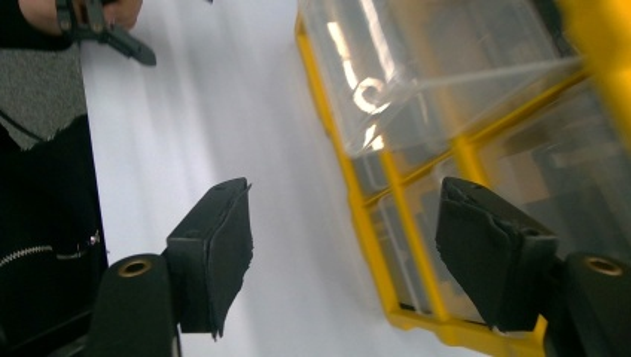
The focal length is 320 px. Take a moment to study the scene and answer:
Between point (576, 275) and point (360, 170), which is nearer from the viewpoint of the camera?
point (576, 275)

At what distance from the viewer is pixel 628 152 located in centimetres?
12.2

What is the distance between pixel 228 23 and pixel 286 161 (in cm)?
21.2

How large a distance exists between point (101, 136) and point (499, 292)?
0.41 m

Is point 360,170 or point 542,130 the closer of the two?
point 542,130

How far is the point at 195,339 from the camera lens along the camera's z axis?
12.96 inches

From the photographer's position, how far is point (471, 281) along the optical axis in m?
0.08

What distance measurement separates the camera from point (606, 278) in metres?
0.06

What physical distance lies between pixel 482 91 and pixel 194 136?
335 millimetres

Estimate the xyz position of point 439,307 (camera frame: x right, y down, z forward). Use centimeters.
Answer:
(10.3, 10.6, 26.5)

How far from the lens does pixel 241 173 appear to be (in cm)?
38.7

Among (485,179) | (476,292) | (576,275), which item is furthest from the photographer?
(485,179)

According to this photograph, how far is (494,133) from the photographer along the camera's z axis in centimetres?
18.1

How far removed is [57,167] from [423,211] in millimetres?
444

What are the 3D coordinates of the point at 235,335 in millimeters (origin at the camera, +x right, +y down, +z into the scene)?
(-83, 165, 337)

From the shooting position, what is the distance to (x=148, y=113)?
383 mm

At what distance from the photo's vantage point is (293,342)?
346mm
